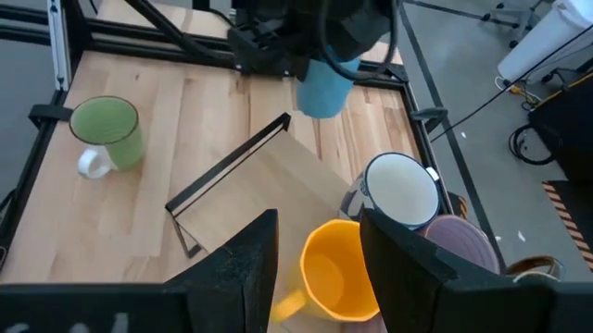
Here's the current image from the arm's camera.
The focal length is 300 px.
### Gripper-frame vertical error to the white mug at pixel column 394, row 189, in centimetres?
7.4 cm down

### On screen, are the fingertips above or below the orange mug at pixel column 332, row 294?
above

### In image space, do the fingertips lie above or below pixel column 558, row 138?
below

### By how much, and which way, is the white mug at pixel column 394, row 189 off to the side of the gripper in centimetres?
9.3 cm right

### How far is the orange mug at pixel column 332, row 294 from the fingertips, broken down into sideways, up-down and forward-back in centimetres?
3.3 cm right, 19.9 cm down, 17.4 cm forward

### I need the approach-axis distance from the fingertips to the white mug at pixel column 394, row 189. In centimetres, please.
18.9 cm

